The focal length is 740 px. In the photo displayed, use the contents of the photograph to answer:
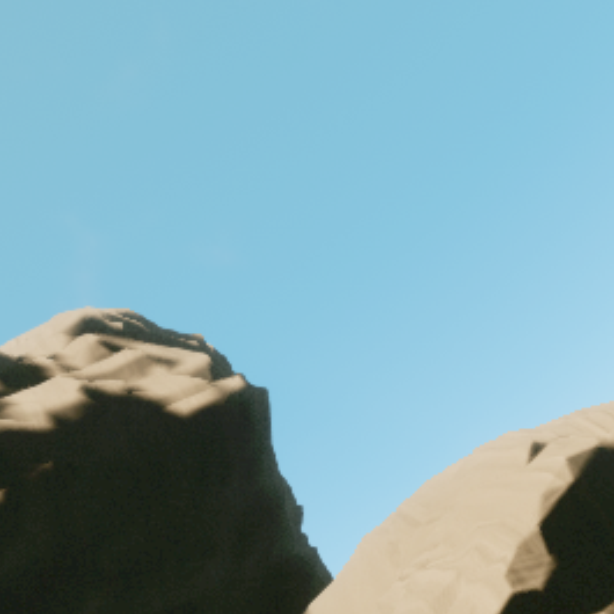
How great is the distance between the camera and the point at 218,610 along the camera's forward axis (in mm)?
29070

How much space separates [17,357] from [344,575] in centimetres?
2360

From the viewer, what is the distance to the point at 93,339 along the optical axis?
39.9 meters

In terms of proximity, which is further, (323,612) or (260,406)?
(260,406)

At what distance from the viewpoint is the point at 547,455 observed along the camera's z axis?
59.4 ft

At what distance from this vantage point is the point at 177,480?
3036 centimetres

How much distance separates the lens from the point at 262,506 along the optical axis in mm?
34238

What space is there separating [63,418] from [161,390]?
5.29 metres

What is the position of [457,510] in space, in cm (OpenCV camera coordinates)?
(373, 512, 1759)

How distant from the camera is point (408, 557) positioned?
19.0 meters

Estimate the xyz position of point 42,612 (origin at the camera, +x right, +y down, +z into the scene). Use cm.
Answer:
(-778, 955, 2418)

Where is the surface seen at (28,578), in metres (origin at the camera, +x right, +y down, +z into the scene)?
(-8.34, 8.67, 24.89)

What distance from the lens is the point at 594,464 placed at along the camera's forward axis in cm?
1749

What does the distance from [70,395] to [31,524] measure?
21.8 ft

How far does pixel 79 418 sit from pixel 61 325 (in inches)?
464

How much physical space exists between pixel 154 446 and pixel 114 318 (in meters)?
17.5

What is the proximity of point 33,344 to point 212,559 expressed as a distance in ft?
54.3

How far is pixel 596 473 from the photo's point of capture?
56.4ft

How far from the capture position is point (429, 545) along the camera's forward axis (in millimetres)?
17683
